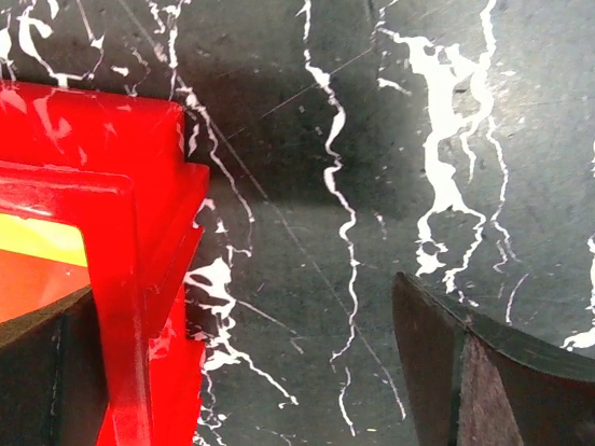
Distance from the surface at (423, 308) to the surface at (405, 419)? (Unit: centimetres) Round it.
It comes to 15 centimetres.
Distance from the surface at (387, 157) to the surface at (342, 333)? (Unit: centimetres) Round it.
It comes to 9 centimetres.
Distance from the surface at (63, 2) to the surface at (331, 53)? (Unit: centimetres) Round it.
It comes to 8 centimetres.
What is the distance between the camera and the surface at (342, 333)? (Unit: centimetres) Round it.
21 centimetres, roughly.
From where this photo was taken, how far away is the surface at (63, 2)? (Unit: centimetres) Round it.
14 centimetres or so.
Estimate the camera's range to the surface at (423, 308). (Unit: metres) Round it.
Looks like 0.12 metres.
